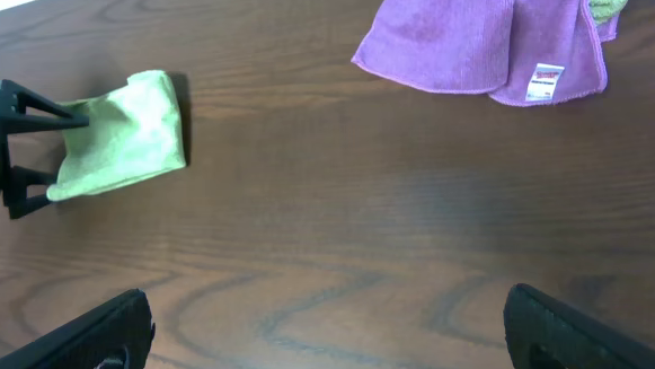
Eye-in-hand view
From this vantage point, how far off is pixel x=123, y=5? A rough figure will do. Approximately 59 cm.
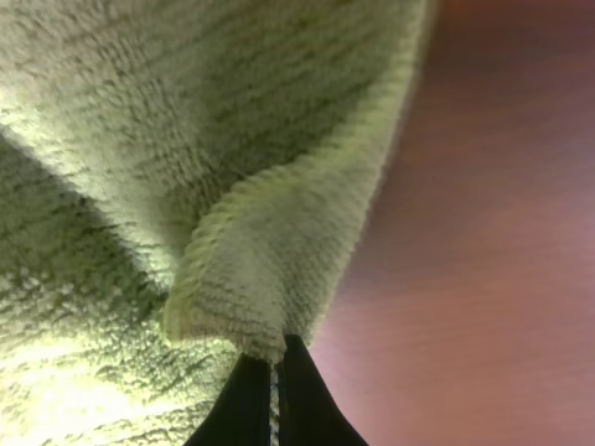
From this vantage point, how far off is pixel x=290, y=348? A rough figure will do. Approximately 8 cm.
